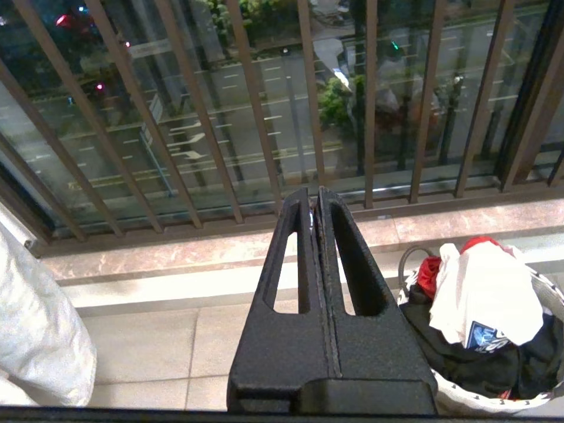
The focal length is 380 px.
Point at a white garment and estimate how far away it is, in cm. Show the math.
Location: (485, 303)
Edge pixels: (435, 296), (536, 296)
Size in pixels = 536 - 435 = 101 px
True size ≈ 20.9 cm
Distance from the camera = focal length × true size / size in pixels = 380 × 20.9 / 101 = 78.6 cm
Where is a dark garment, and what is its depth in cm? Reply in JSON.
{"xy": [516, 369], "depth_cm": 78.5}
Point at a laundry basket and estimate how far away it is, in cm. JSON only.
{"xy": [459, 401], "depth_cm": 79.1}
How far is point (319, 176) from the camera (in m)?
1.029
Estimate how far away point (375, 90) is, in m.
0.846
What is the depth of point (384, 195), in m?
1.129
